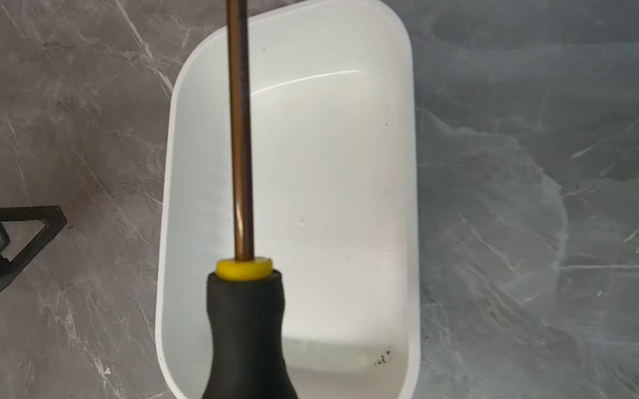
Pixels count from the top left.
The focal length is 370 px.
The screwdriver at (245, 340) is at a depth of 0.075 metres.
The camera is separated from the white bin at (406, 132) by 0.210 metres.
The estimated distance from the screwdriver at (245, 340) to point (193, 209) is 0.209 metres.
